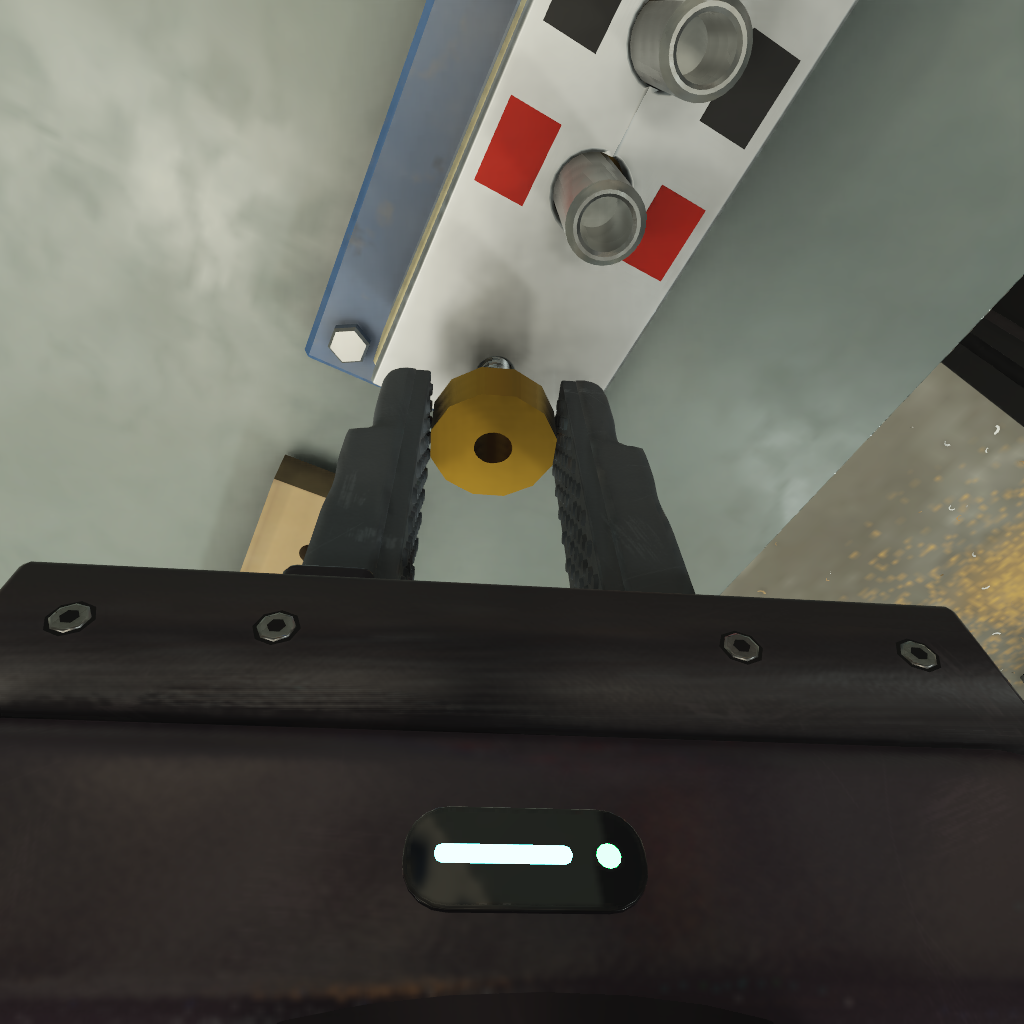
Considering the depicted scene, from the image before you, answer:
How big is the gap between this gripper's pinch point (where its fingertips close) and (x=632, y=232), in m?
0.051

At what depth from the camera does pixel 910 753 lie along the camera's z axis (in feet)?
0.214

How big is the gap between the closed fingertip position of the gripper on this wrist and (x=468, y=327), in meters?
0.024

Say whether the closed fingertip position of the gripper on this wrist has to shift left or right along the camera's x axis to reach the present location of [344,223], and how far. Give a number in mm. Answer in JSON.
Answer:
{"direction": "left", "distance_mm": 51}

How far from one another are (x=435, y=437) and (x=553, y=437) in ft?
0.086

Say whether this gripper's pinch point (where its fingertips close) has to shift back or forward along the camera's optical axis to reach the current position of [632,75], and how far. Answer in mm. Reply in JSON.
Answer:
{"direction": "back", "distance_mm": 24}

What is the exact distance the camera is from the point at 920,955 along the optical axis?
0.050m

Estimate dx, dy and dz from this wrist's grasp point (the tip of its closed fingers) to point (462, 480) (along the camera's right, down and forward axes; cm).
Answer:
(-0.7, 1.7, -0.4)

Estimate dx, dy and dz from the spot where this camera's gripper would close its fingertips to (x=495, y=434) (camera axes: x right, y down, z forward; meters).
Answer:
(0.001, 0.005, 0.001)

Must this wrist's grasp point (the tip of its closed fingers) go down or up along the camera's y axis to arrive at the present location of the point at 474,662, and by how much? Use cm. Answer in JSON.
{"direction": "down", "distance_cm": 4.0}

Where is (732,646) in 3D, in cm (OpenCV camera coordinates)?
(2.4, 1.5, 7.4)

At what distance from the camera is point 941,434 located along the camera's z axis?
124.3cm

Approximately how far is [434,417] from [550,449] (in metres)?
0.027

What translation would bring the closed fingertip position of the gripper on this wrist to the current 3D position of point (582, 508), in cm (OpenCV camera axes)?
(1.7, 2.4, -4.2)

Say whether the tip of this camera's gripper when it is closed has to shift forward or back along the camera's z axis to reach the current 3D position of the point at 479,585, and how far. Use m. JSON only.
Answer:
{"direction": "back", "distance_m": 0.083}

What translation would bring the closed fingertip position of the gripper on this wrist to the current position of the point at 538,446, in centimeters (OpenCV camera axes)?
(1.0, 0.9, -1.1)

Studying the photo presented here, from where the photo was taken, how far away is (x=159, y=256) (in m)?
0.228

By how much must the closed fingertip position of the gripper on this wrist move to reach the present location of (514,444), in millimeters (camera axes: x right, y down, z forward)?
(5, 9, -11)

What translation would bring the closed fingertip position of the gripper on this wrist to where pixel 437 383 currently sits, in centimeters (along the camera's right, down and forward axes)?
(-1.5, -1.0, 1.6)

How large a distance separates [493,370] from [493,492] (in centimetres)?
2.9
